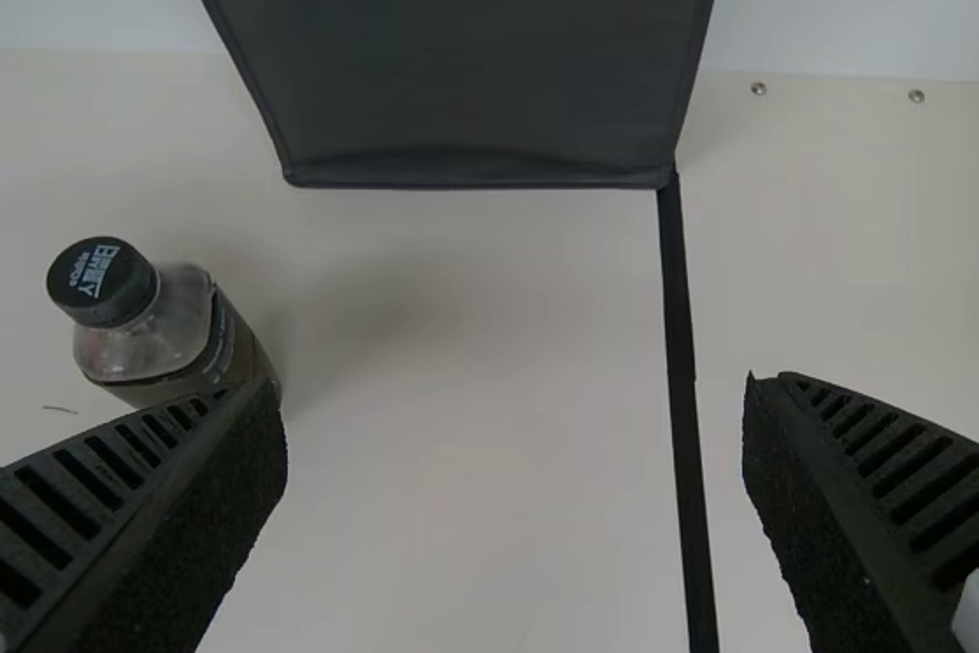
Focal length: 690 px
measured depth of the black cap (inches) = 11.8
the black cap span across (inches) = 1.6
the black cap at <99, 281>–the bottle at <162, 334> distance (inches) = 1.5
the bottle distance from viewpoint (inches) = 12.9
